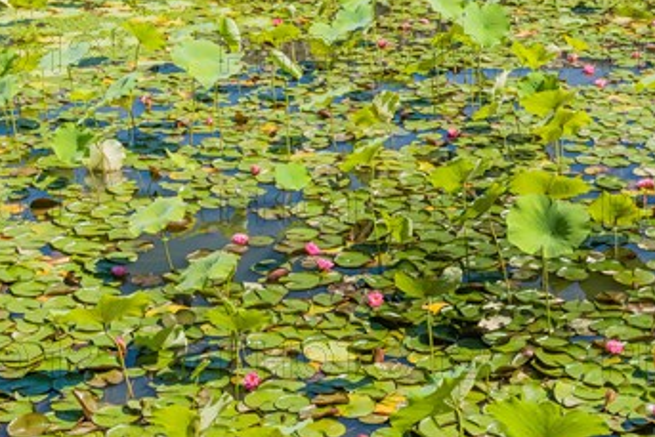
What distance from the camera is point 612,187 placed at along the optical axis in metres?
4.52

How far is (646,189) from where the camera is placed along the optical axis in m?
4.39

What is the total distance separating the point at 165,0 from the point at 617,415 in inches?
194

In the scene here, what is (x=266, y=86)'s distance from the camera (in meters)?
5.89

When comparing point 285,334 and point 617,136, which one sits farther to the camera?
point 617,136

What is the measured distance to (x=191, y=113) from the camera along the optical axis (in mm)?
5488

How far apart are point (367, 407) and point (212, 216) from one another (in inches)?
56.2

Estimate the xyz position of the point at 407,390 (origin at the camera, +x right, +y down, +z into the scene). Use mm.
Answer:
(199, 428, 3193)

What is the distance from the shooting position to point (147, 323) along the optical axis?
11.7 feet

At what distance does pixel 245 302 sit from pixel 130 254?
541mm

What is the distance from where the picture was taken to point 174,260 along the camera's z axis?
4.04m

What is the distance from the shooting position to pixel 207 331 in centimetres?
352

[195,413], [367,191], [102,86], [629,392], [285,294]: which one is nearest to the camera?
[195,413]

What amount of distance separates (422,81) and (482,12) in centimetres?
68

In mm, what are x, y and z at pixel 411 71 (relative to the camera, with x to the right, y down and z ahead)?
(356, -623, 5472)

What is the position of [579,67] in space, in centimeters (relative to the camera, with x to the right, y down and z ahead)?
(121, -73, 616)

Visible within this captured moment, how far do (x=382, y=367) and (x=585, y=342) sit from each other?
1.86 feet

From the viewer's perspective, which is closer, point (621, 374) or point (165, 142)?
point (621, 374)

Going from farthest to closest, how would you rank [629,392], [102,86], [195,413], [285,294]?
[102,86], [285,294], [629,392], [195,413]

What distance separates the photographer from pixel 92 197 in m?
4.55

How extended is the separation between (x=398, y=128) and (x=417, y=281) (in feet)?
7.02

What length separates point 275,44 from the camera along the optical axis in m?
5.94

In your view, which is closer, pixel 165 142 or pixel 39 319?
pixel 39 319
